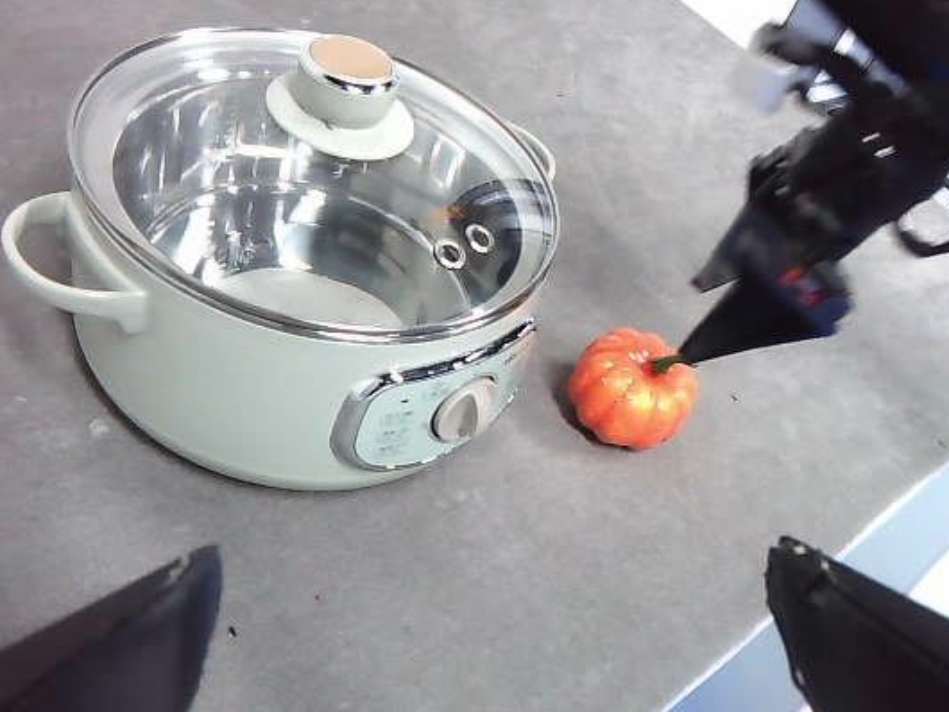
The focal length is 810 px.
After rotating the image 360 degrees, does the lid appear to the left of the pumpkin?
yes

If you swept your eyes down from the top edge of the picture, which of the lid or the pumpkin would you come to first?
the lid

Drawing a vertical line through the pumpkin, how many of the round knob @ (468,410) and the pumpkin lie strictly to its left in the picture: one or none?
one

